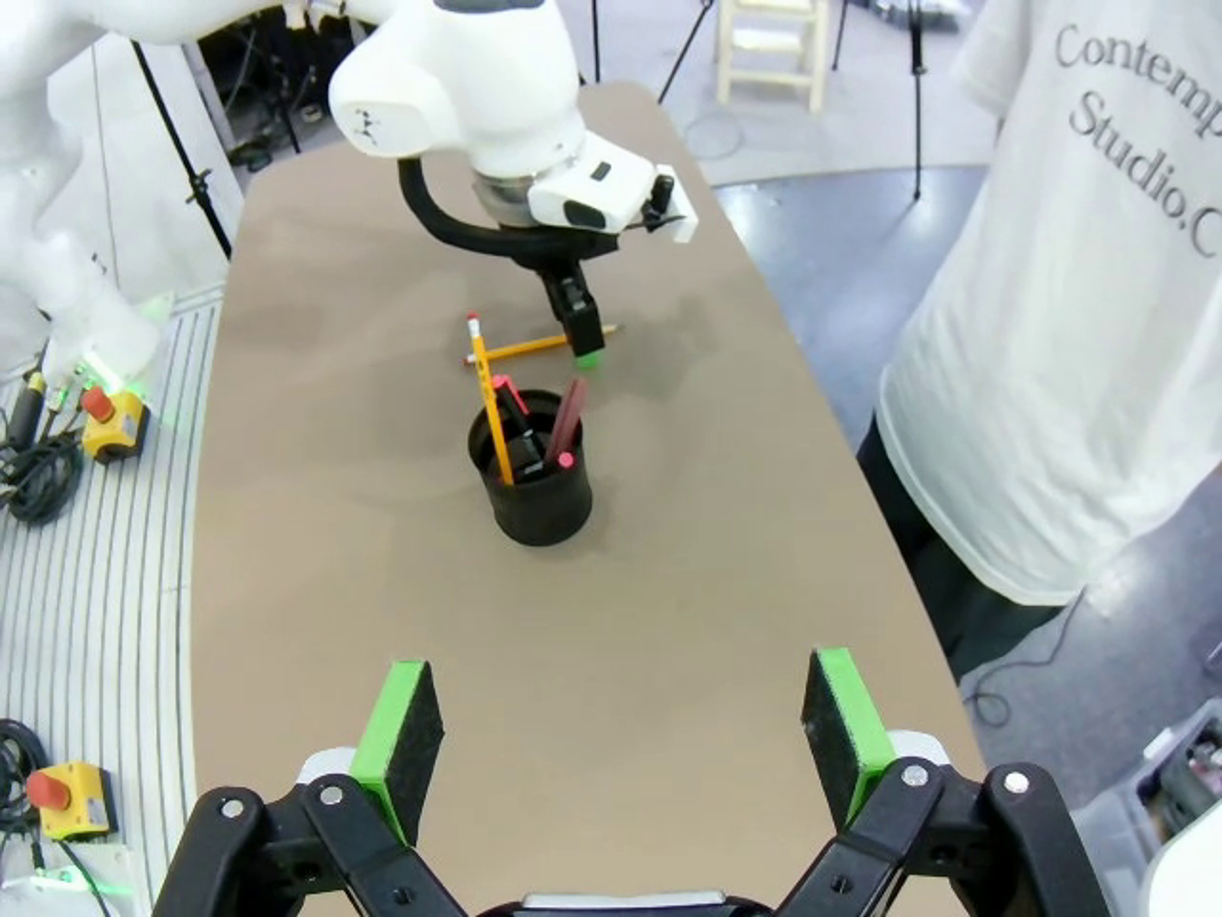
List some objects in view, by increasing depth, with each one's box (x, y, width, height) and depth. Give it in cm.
black pen cup: [468, 390, 124, 156]; 49.7 cm
yellow emergency stop box: [27, 762, 88, 79]; 49.9 cm
black pen: [496, 376, 48, 100]; 49.9 cm
yellow emergency stop box: [82, 390, 67, 74]; 74.3 cm
gray plastic bin: [1073, 699, 149, 218]; 98.5 cm
black tripod: [132, 42, 101, 216]; 101.0 cm

